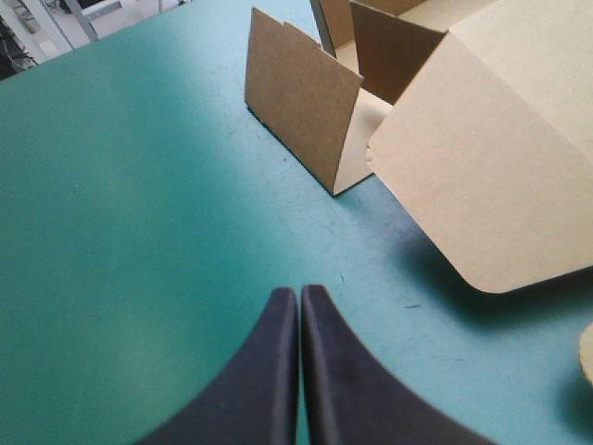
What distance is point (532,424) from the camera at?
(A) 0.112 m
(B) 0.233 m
(B) 0.233 m
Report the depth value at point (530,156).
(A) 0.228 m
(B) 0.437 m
(A) 0.228 m
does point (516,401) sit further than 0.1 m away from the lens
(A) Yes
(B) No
(A) Yes
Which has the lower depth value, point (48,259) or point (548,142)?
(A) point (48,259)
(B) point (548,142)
(B) point (548,142)
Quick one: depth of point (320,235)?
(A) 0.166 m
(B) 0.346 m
(B) 0.346 m
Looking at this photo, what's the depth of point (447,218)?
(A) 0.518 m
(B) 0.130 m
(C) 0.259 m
(C) 0.259 m
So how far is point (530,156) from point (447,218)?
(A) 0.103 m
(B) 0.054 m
(B) 0.054 m
